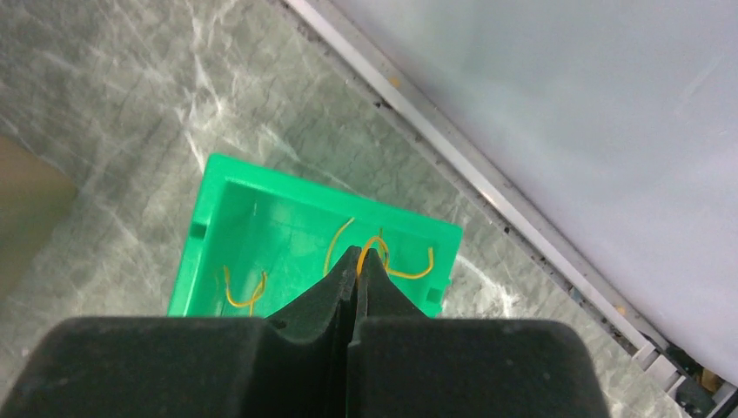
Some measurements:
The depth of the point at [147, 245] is 9.4 inches.
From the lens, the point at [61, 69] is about 8.7 inches away.
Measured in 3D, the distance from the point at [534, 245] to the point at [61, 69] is 13.1 inches.
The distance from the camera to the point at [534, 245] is 11.2 inches.
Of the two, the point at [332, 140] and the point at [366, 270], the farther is the point at [332, 140].
